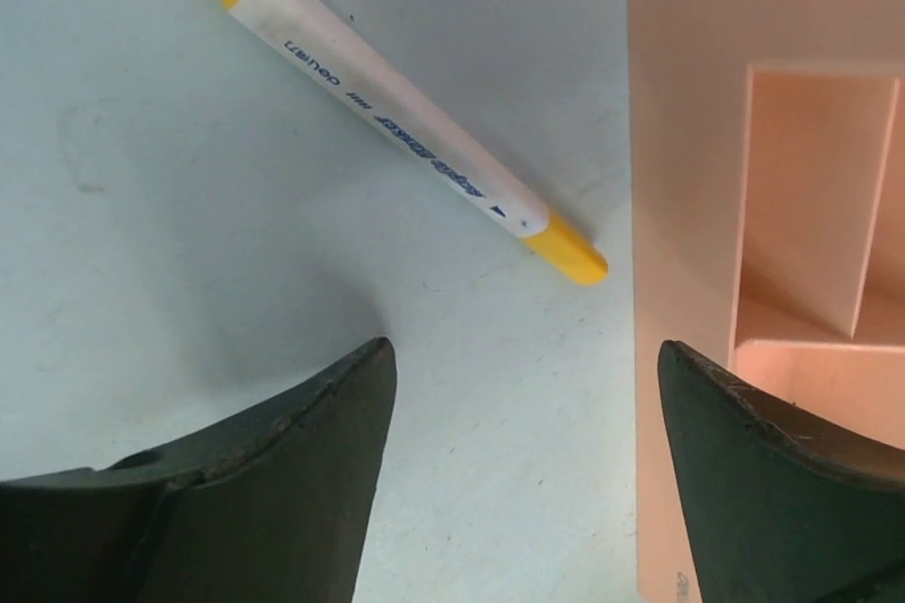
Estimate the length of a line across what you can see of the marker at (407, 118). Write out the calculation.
Real span ~ 1.2 cm
Edge pixels: (391, 139), (425, 97)
Span in pixels = sqrt((425 - 391)**2 + (139 - 97)**2) = 54 px
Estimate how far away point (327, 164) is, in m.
0.129
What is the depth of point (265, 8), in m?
0.107
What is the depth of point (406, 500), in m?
0.173
